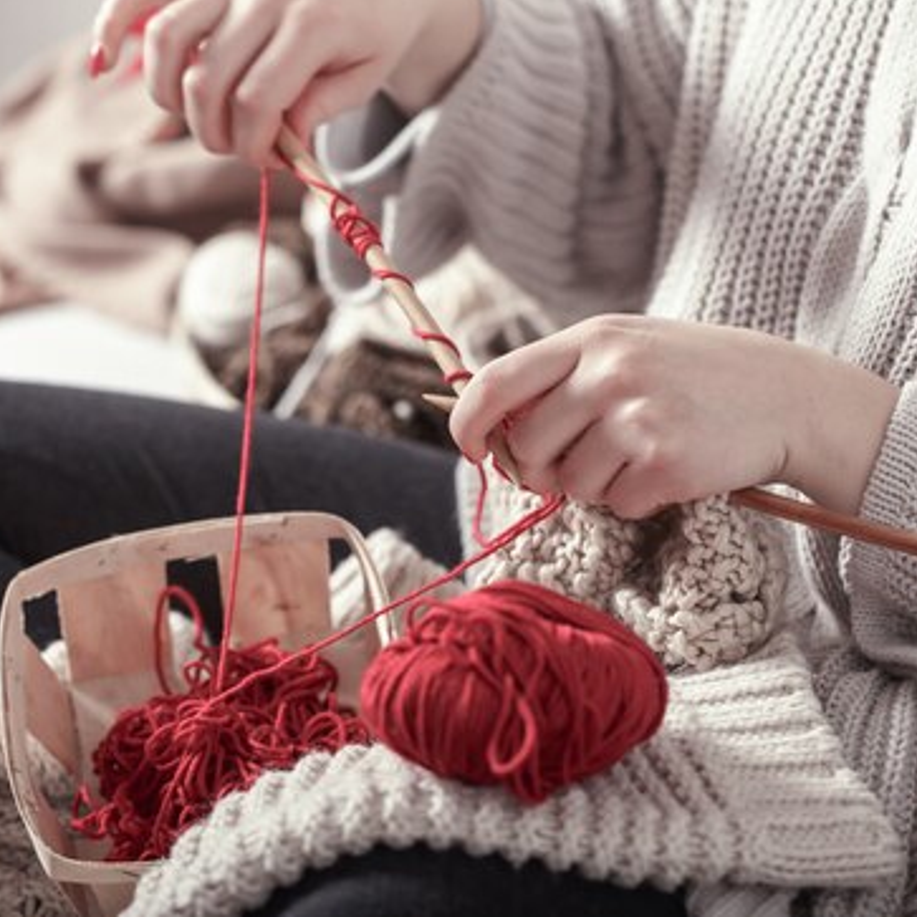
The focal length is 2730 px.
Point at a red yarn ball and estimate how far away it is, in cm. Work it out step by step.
Location: (514, 690)
Opposite edges: (362, 688), (668, 693)
Size in pixels = √((668 − 362)² + (693 − 688)²) = 306 px
Physical size ≈ 10.2 cm
Depth = focal length × physical size ÷ size in pixels = 2730 × 10.2 ÷ 306 = 91.0 cm
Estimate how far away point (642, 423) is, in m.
0.973
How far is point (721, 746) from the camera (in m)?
0.955
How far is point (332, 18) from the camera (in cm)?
114.3
